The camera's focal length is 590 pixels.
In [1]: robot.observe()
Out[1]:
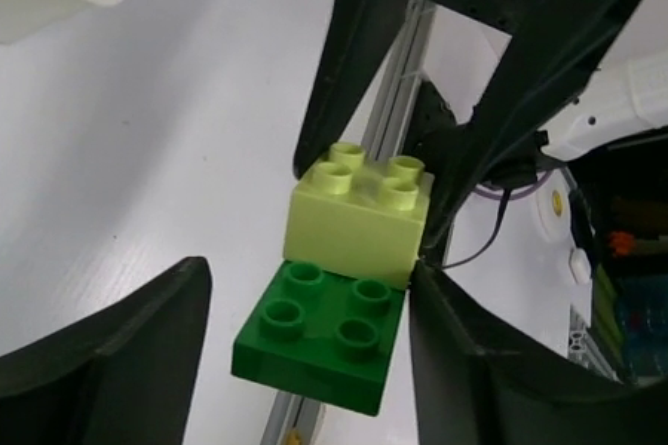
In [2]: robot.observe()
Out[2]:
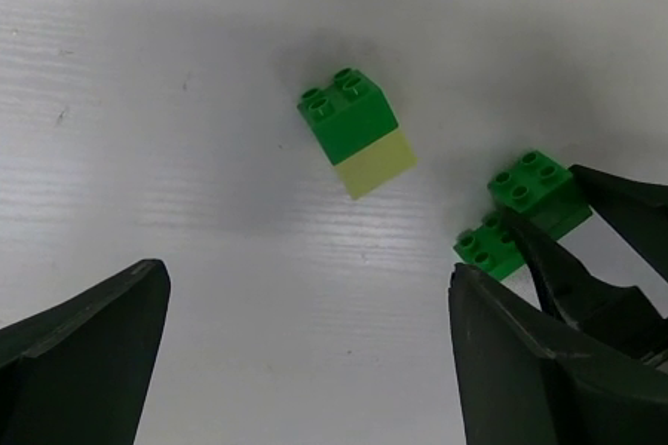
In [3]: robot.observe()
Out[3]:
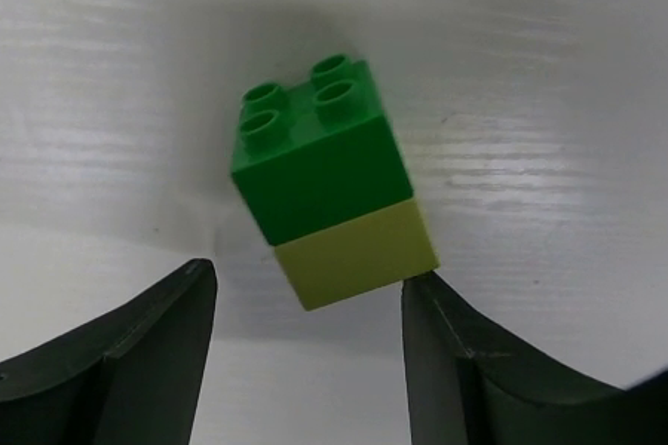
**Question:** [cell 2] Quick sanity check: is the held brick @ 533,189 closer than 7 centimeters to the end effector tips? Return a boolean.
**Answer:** False

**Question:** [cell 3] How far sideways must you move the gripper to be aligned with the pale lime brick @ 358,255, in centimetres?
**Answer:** 1.4 centimeters to the right

